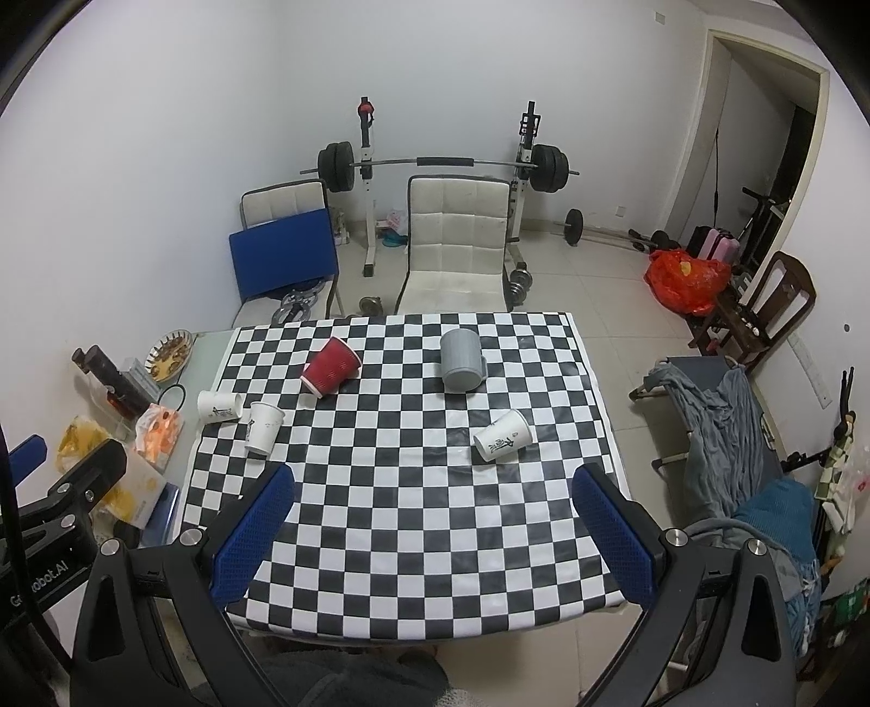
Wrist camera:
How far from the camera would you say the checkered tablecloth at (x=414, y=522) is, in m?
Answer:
0.538 m
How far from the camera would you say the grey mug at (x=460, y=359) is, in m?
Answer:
0.655 m
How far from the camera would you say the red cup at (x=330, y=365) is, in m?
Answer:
0.660 m
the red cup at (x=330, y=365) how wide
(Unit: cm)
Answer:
8.2 cm
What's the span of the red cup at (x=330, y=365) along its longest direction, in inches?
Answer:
4.9 in
